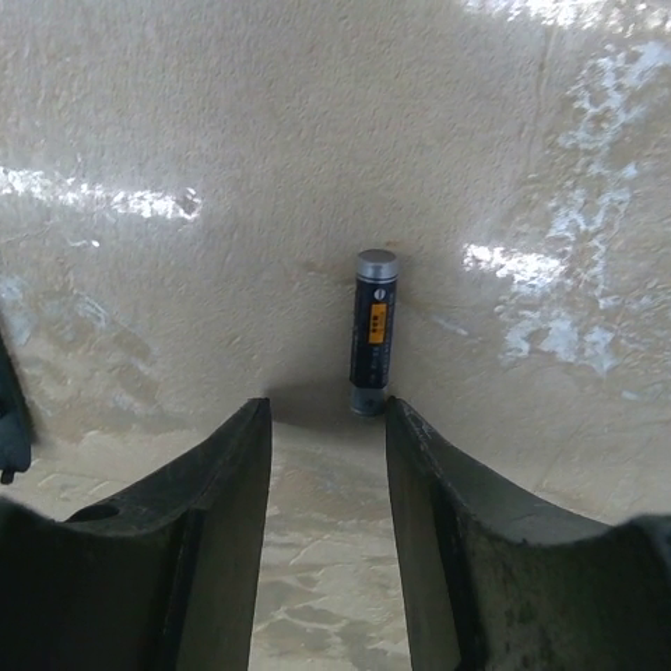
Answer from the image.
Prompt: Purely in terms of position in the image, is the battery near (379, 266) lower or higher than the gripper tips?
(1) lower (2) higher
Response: (2) higher

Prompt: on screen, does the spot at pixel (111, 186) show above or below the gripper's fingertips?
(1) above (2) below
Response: (1) above

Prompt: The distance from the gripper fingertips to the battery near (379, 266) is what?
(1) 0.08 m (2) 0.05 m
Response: (2) 0.05 m

